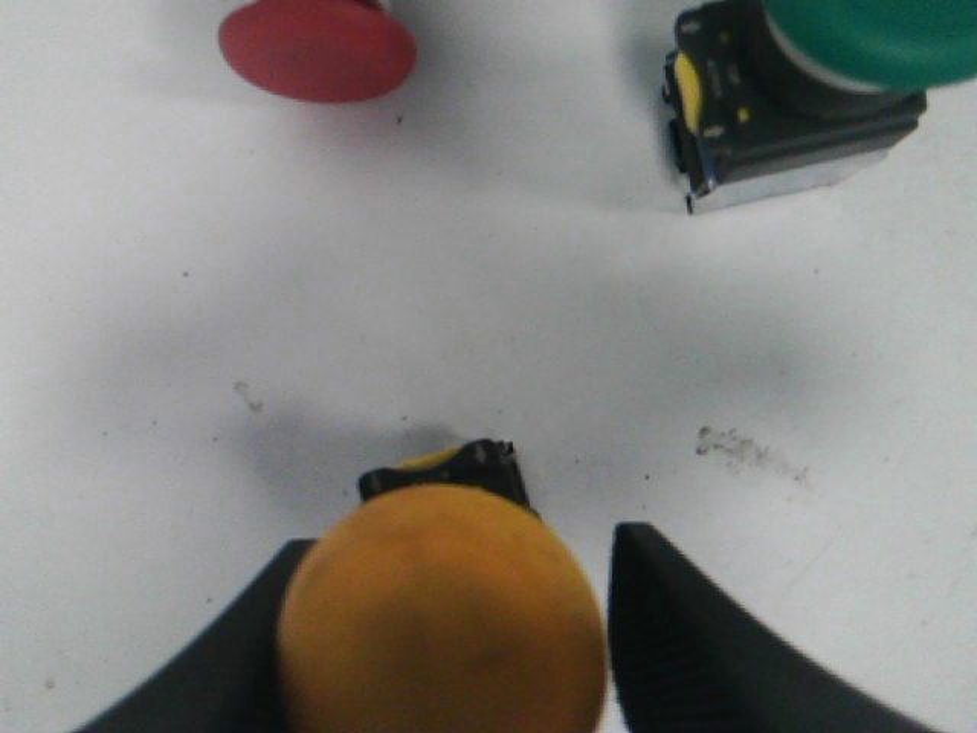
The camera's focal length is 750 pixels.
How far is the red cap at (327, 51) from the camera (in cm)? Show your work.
Physical span: about 3.6 cm
Edges: (222, 51), (415, 51)
Span in pixels = 415 - 222 = 193 px
Distance = focal length * physical span / span in pixels = 750 * 3.6 / 193 = 14.0 cm
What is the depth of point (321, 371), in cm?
15.8
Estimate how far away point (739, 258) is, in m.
0.158
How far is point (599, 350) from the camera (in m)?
0.159
